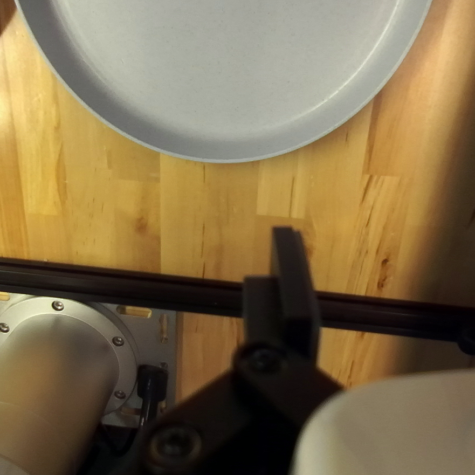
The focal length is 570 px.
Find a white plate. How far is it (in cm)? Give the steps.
Position in the image: (221, 62)
Opposite edges: (52, 66), (397, 66)
Apparent size = 397 - 52 = 345 px
Physical size ≈ 21.3 cm
Distance = focal length · physical size / apparent size = 570 · 21.3 / 345 = 35.2 cm
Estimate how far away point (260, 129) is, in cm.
38.3
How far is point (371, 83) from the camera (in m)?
0.351
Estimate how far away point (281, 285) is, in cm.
11.9
